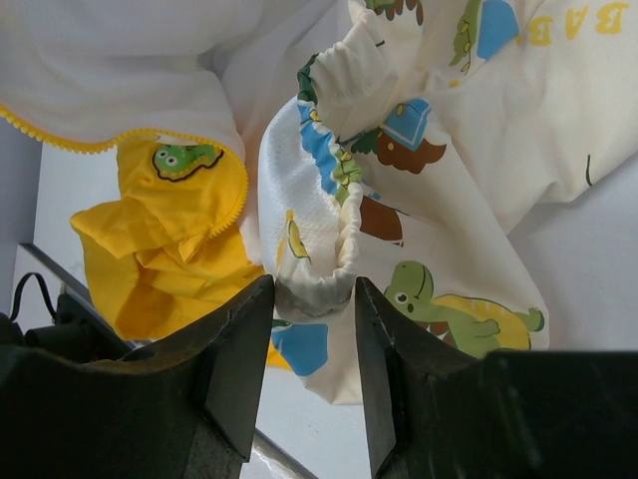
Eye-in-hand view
Q: What's the distance from my viewpoint to the gathered elastic cuff (inches)?
A: 5.4
Q: What distance is there between the surface at (x=310, y=174) and the surface at (x=46, y=76) (inches)?
A: 6.0
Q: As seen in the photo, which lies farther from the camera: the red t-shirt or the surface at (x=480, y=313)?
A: not in this picture
